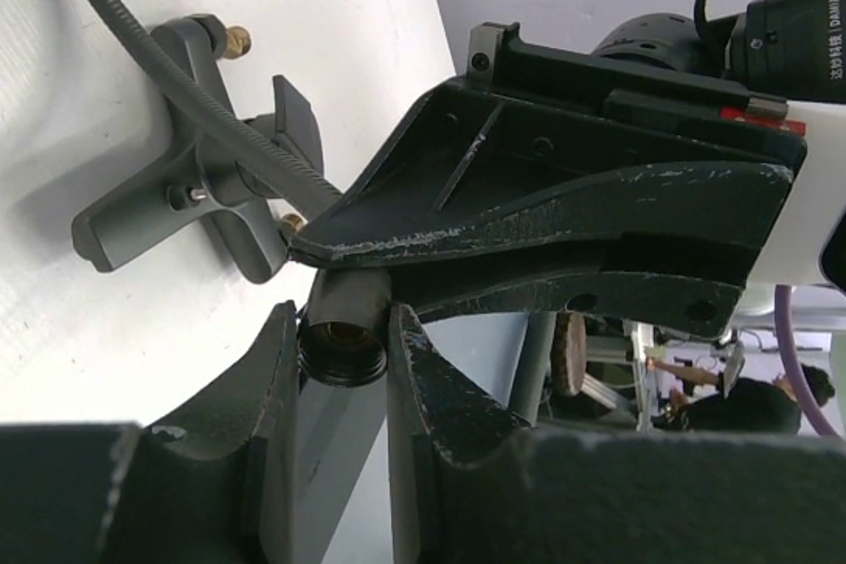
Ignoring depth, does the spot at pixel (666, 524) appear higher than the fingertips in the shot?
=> No.
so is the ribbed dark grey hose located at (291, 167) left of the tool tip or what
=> Yes.
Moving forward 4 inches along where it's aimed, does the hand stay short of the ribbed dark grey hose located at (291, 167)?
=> No.
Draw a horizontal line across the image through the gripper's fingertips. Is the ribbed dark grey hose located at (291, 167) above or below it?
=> Above.
